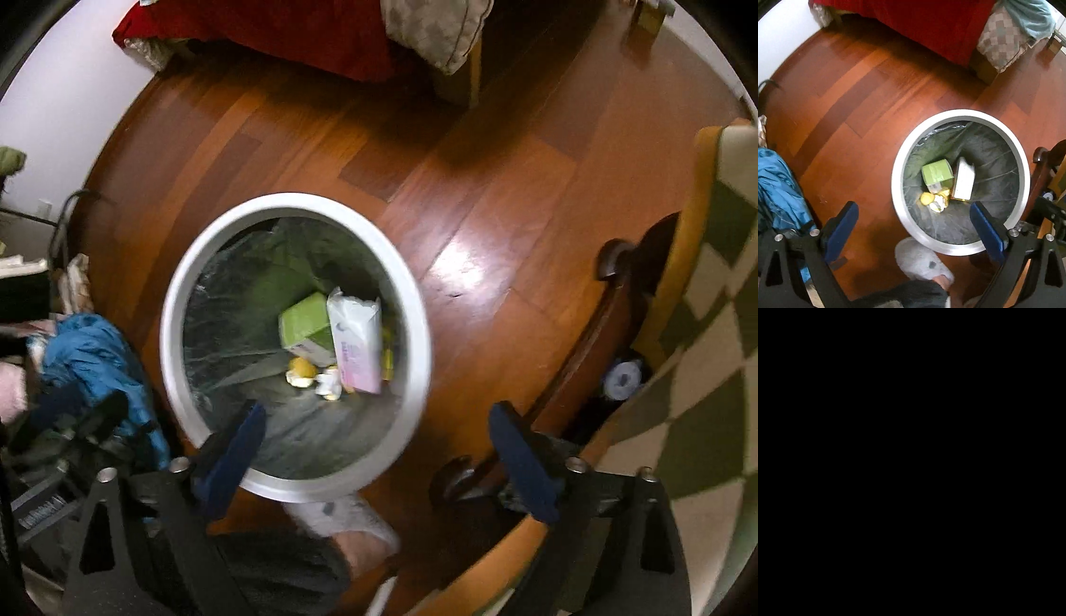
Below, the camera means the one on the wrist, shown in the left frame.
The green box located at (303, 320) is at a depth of 365 mm.
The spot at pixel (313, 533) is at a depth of 366 mm.
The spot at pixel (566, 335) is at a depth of 404 mm.
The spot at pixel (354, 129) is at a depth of 502 mm.
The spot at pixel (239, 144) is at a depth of 569 mm.
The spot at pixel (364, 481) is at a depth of 189 mm.
